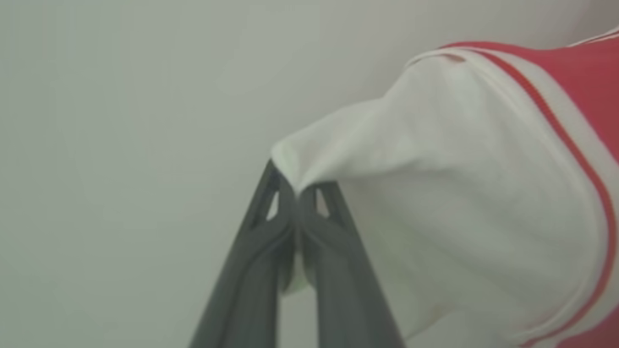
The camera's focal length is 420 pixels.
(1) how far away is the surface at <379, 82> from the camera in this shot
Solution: Around 0.289 metres
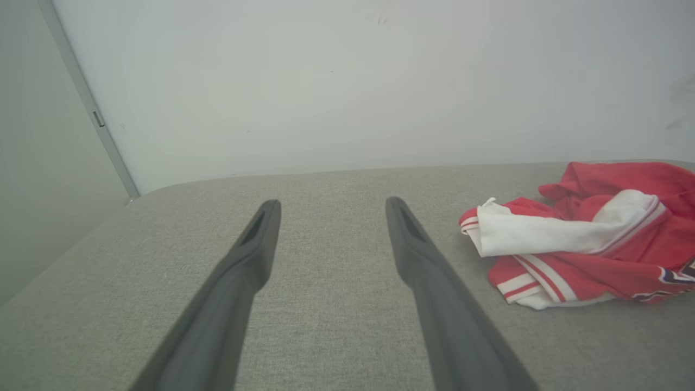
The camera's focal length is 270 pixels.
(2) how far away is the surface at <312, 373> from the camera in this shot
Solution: Around 0.188 metres
